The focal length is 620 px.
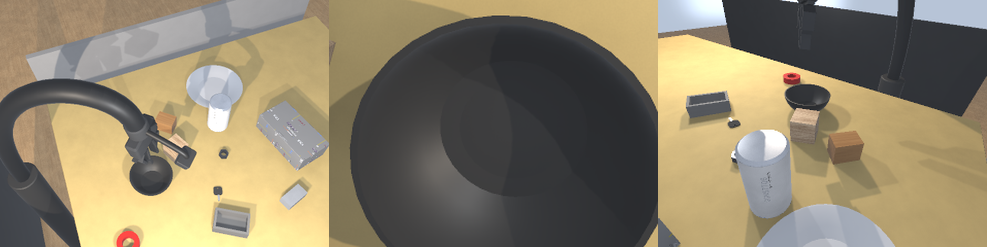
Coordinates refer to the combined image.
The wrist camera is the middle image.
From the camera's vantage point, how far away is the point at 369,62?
0.920ft

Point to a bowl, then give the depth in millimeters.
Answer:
(509, 160), 287 millimeters

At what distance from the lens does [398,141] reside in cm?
27.1

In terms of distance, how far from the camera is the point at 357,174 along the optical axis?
249 mm

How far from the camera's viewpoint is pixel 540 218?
28.7 centimetres

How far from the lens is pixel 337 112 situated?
0.957 ft

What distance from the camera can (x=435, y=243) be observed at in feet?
0.906

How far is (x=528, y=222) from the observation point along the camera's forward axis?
28.8cm
